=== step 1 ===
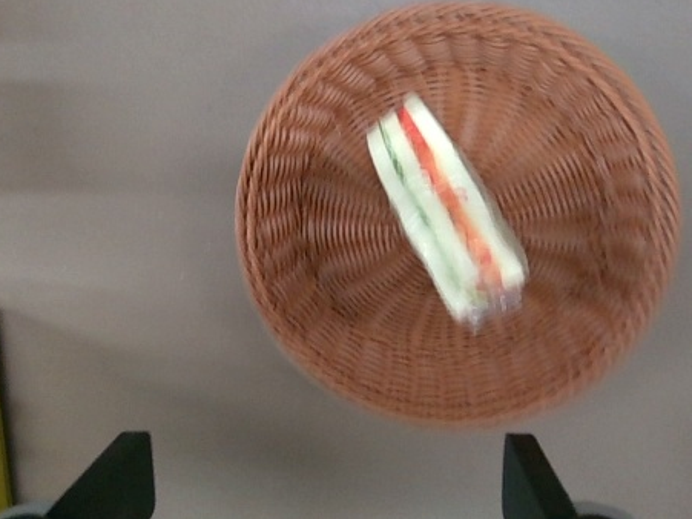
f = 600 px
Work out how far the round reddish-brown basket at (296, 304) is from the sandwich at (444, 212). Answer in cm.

About 15.2 cm

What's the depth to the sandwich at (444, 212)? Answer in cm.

About 35.0 cm

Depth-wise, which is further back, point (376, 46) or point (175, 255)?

Point (175, 255)

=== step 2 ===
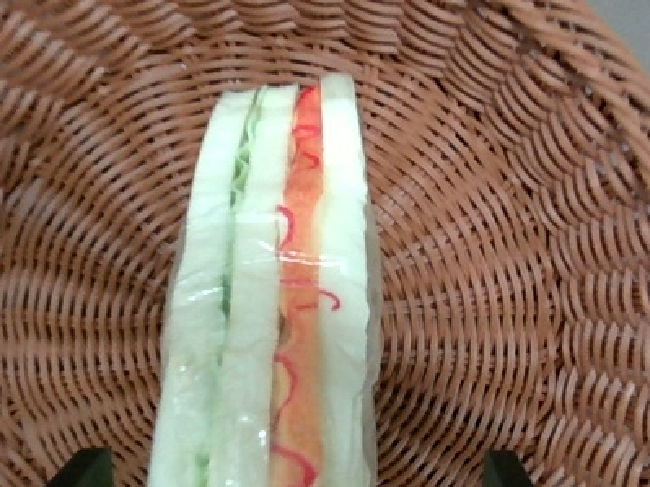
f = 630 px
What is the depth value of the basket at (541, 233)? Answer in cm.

About 22.9 cm

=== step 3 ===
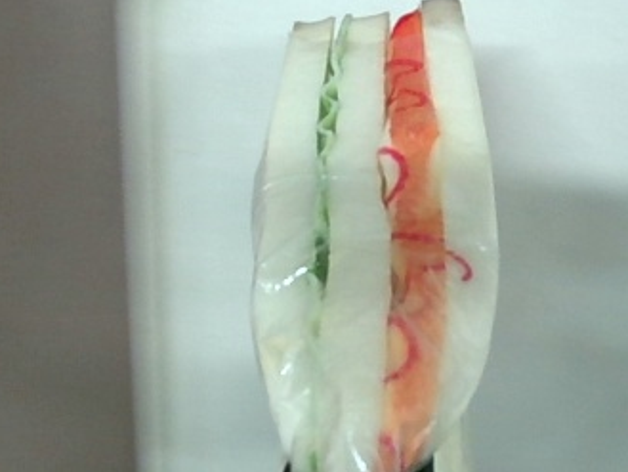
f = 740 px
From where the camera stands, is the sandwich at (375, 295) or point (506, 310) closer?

The sandwich at (375, 295)

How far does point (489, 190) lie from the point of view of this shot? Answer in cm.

About 15.0 cm

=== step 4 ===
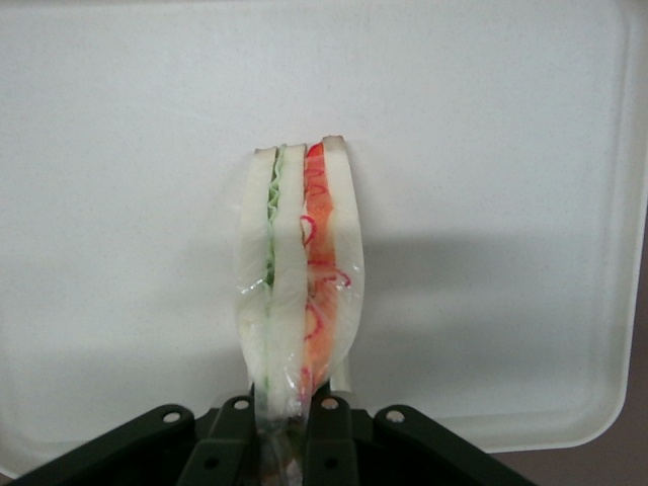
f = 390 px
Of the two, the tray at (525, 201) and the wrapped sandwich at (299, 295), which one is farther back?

The tray

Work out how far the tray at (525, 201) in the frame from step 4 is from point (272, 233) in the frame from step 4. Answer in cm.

About 15.0 cm

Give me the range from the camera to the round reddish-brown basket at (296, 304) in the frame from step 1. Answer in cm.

About 45.1 cm

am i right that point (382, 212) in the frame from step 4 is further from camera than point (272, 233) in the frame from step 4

Yes

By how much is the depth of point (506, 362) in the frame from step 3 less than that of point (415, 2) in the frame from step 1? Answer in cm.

12.8 cm

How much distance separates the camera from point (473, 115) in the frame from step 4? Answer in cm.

About 21.0 cm

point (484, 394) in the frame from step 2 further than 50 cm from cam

No

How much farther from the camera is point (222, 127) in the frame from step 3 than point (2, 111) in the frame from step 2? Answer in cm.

5.3 cm

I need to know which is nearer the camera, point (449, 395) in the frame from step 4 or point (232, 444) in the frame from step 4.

Point (232, 444) in the frame from step 4

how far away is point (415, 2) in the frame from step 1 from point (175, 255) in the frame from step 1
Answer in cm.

About 27.0 cm

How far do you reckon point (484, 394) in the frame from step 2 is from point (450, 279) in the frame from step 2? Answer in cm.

About 4.7 cm

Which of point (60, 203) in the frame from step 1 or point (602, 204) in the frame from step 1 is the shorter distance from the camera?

Point (602, 204) in the frame from step 1

